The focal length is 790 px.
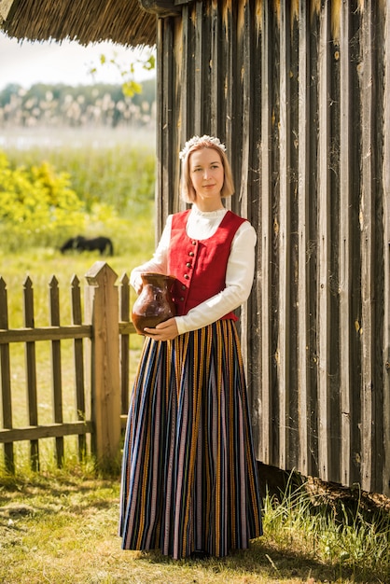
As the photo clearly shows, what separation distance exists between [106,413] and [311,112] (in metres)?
2.72

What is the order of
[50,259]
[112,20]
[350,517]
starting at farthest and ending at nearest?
[50,259] → [112,20] → [350,517]

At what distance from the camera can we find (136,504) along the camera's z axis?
398 centimetres

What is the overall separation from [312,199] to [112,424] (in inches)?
97.1

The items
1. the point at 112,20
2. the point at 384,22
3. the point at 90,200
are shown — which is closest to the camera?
the point at 384,22

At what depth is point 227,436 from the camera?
12.9ft

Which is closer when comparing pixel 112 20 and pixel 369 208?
pixel 369 208

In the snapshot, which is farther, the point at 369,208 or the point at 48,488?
the point at 48,488

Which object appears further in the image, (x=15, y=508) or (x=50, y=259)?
(x=50, y=259)

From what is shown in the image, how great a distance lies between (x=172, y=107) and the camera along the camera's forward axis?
16.9 ft

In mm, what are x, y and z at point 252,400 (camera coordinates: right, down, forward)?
(340, 644, 4684)

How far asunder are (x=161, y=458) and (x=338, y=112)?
6.39 ft

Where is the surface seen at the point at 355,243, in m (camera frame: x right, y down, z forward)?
(0.79, -0.24, 3.89)

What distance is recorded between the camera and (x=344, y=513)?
4254 millimetres

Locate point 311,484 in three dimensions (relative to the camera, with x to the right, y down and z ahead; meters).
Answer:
(0.72, 1.19, 4.87)

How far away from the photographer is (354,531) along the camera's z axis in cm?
415

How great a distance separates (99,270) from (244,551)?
2329 millimetres

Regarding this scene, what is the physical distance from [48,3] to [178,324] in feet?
8.53

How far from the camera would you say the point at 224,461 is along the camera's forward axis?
12.9 ft

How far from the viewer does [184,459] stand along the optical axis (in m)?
3.88

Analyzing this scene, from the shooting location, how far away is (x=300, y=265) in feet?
13.9

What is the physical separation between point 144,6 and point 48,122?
19.9 meters

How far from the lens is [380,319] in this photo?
379 cm
